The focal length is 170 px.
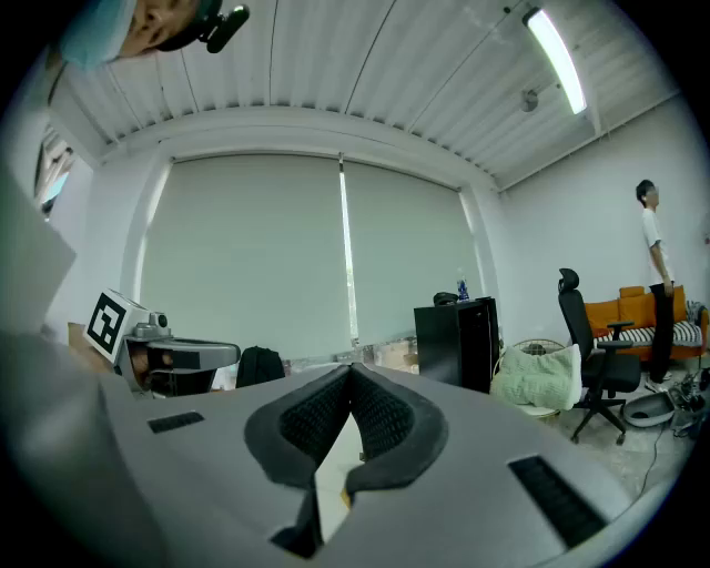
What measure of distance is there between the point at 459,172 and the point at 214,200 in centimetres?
275.2

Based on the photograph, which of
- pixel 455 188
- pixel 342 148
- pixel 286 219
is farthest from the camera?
pixel 455 188

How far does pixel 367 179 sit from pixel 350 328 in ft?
4.68

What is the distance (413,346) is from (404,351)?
0.12 meters

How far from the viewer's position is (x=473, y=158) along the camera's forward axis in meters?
1.71

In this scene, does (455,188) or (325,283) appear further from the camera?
(455,188)

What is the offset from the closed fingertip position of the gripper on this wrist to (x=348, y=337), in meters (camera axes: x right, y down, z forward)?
(-0.025, 0.391, 1.129)

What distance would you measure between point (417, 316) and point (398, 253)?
61.9cm

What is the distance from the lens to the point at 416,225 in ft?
5.25

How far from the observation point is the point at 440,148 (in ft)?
5.31

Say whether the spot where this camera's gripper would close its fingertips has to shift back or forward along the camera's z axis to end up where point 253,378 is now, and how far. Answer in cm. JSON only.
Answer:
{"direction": "forward", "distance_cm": 76.4}

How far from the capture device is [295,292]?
116.4 centimetres

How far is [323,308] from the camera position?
121.0 centimetres

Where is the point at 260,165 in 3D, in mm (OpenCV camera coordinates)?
(-833, -1024, 1210)

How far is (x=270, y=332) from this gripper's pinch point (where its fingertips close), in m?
1.16

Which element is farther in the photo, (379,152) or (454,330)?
(379,152)

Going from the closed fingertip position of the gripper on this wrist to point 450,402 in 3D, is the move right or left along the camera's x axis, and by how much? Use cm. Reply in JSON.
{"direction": "right", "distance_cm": 4.6}

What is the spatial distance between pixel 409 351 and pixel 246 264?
5.770 ft

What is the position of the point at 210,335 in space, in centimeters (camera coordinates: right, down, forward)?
(-99.9, 39.1, 92.4)

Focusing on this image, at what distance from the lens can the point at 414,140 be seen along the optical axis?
4.879ft

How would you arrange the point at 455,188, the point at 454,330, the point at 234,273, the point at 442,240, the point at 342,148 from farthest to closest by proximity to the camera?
the point at 455,188, the point at 442,240, the point at 342,148, the point at 234,273, the point at 454,330

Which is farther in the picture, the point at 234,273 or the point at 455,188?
the point at 455,188

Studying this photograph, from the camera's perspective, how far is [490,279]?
5.605ft

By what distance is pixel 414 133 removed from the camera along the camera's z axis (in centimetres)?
146.0

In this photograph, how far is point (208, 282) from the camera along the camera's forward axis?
3.188ft

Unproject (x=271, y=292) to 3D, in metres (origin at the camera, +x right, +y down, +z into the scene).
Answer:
(-0.580, 0.089, 1.111)

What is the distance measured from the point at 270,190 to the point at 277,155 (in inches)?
16.65
